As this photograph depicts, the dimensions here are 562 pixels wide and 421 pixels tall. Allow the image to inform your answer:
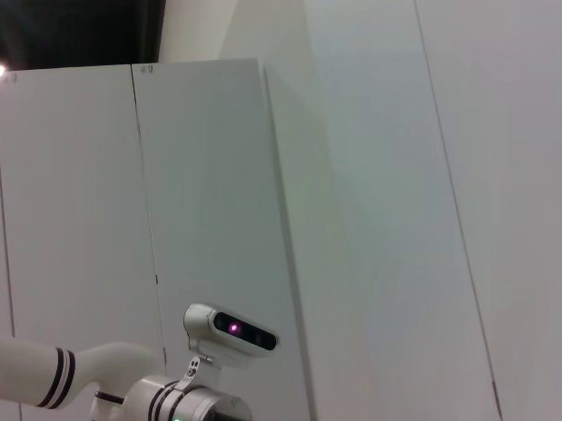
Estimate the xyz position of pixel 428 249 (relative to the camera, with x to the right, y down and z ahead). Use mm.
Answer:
(222, 60, 830)

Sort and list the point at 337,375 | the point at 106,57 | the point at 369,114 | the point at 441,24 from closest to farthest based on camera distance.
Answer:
1. the point at 441,24
2. the point at 369,114
3. the point at 337,375
4. the point at 106,57

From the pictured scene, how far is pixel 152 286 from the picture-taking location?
137.3cm

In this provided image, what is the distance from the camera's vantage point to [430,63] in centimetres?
77.4

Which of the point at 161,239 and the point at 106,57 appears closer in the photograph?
the point at 161,239

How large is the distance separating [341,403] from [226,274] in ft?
1.396

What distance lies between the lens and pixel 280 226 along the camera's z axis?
1450mm

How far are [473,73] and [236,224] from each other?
33.44 inches

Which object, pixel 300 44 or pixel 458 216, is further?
pixel 300 44

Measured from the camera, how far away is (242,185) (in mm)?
1458

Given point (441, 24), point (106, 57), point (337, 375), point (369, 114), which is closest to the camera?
point (441, 24)

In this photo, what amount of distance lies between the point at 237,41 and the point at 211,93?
0.272 m

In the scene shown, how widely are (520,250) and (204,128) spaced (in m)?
0.987

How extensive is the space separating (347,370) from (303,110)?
1.910 ft

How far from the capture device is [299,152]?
1.315 meters

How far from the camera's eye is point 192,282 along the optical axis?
139.1 cm

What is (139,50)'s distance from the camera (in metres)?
2.940

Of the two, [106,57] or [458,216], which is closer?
[458,216]

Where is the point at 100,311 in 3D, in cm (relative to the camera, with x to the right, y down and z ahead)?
(-43.6, 24.5, 133.9)

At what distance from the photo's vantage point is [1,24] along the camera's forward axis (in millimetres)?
3027

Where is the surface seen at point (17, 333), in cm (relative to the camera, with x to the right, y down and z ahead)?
(-61.1, 28.6, 129.4)

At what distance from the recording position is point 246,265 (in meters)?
1.421

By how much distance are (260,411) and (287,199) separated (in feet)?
1.751
